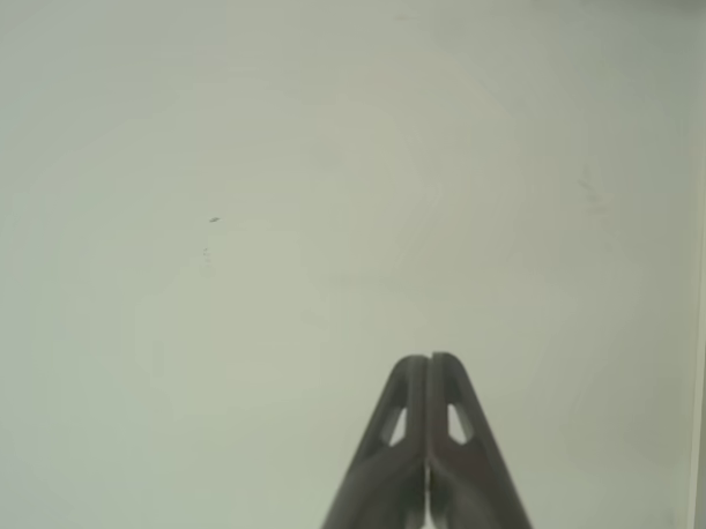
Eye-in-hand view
Looking at this photo, what's the depth of the spot at (444, 111), in meters? No need to be exact. Return JSON. Answer: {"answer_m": 0.54}
How far off is the spot at (559, 2) from whoever took this picture, in meters? No need to be exact. Return JSON. Answer: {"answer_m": 0.51}
Who is nearer to the camera, the spot at (249, 71) or the spot at (49, 372)? Return JSON. Answer: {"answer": "spot at (249, 71)"}
Can you estimate how far the spot at (49, 372) is from the spot at (95, 332), in meters? No need to be exact. Return JSON. Answer: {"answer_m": 0.07}
Camera distance of the spot at (95, 332), in meters? No need to be exact. Return JSON. Answer: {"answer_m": 0.61}
Is the separation between the spot at (675, 198) and the camera under 0.9 m? Return JSON. Answer: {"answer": true}
